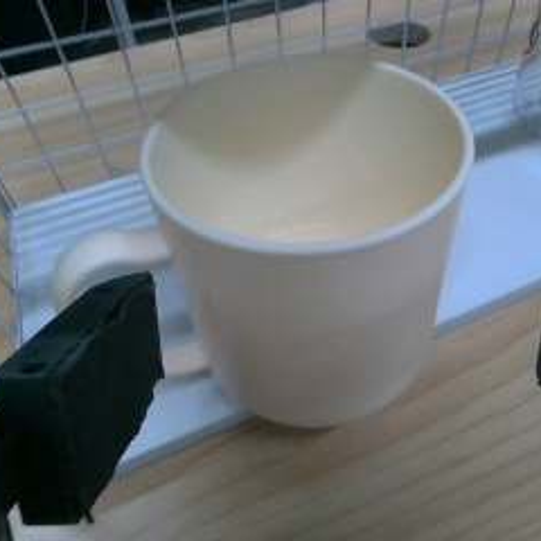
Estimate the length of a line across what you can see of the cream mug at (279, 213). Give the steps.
Actual span ≈ 8.6 cm
Edges: (144, 140), (435, 298)
Span in the image = √((435 − 144)² + (298 − 140)²) = 331 px
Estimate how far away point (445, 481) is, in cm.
17.1
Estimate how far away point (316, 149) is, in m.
0.167
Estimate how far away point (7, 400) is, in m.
0.065
